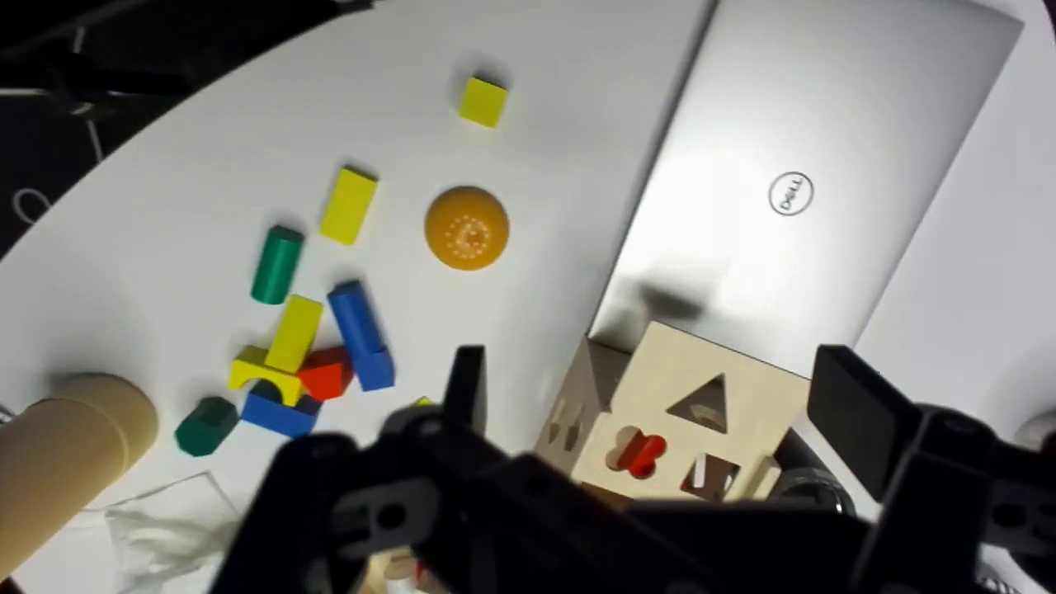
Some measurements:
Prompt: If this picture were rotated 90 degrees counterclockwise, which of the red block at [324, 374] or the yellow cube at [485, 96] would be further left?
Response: The yellow cube.

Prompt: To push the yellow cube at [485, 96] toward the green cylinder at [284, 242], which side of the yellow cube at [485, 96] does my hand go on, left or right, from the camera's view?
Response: Right.

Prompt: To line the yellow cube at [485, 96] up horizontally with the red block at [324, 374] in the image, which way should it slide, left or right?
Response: Left.

